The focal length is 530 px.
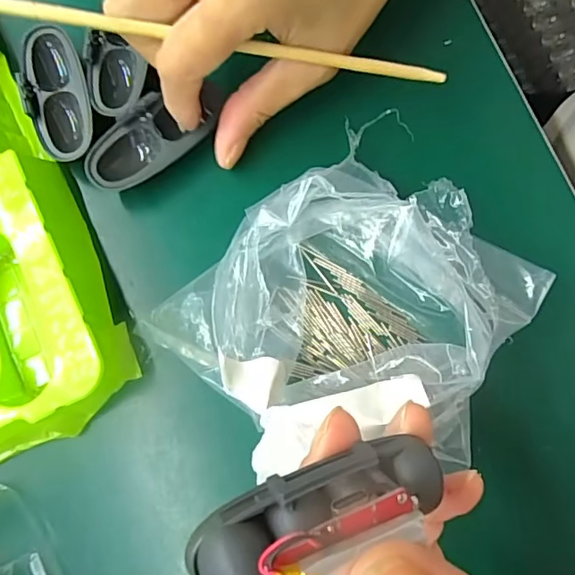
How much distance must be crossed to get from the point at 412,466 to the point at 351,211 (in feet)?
0.402

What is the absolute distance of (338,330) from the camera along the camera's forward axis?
0.229m

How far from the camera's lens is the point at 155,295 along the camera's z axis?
0.239 meters

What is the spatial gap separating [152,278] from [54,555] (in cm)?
11.9

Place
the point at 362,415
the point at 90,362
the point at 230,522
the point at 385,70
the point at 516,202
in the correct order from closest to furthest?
1. the point at 230,522
2. the point at 362,415
3. the point at 90,362
4. the point at 385,70
5. the point at 516,202

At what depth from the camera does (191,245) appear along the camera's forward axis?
245mm

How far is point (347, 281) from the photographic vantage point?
23.3 centimetres

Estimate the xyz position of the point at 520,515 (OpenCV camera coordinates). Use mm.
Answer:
(95, 92, 210)

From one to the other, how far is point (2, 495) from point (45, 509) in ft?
0.059

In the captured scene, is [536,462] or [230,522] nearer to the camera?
[230,522]

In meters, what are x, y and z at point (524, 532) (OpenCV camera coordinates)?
(0.096, 0.099, 0.209)

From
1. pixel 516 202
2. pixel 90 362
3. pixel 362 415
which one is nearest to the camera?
pixel 362 415

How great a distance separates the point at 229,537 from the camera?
0.370ft

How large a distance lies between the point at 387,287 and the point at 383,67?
3.66 inches

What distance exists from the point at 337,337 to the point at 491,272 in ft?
0.233

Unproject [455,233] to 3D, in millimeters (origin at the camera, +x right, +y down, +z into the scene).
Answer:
(70, -22, 213)

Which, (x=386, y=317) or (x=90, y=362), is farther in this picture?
(x=386, y=317)

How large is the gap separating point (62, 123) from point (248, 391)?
0.488 feet

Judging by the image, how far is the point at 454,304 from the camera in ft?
0.681

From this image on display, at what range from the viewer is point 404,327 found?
22.8 centimetres

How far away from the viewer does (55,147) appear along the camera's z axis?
0.235 meters

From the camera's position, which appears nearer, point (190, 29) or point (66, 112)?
point (190, 29)

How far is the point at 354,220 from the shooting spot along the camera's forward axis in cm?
22.5
